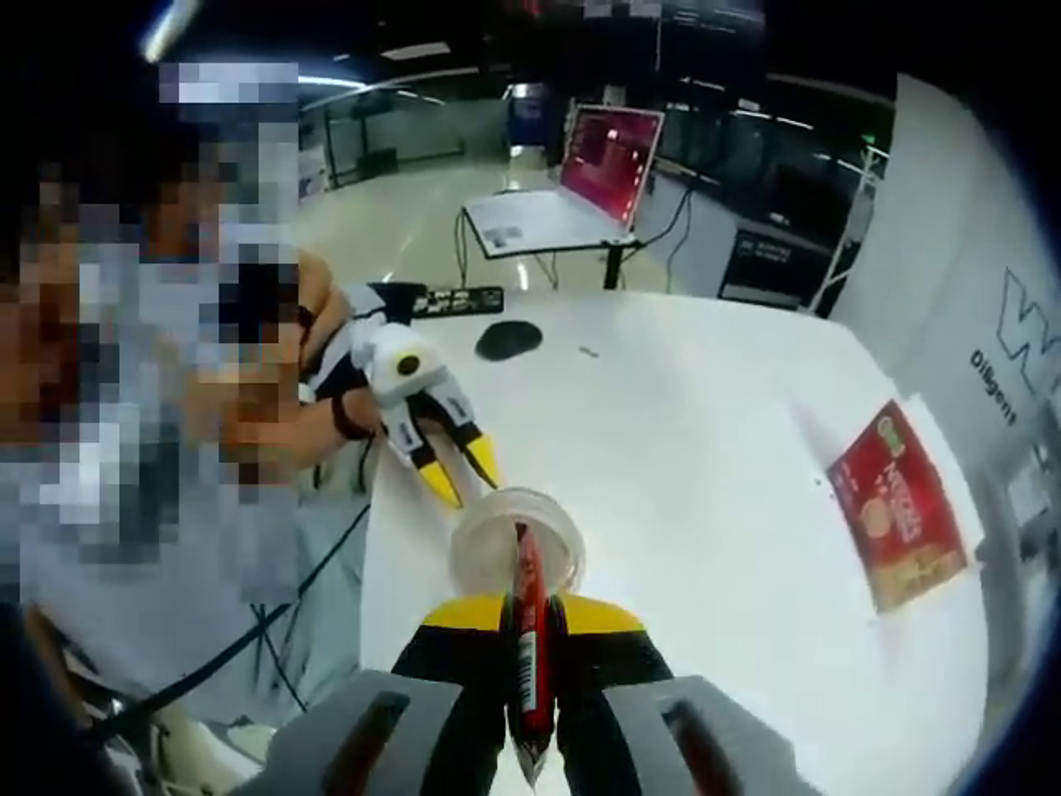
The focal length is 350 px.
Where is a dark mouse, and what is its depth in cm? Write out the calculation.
Position in the image: (506, 339)
Edge pixels: (478, 340), (541, 340)
Span in the image = 541 - 478 = 63 px
Physical span ≈ 9.4 cm
Depth = focal length · physical span / span in the image = 350 · 9.4 / 63 = 52.2 cm
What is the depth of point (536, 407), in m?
0.44
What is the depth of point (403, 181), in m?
3.71
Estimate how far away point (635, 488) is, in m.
0.37
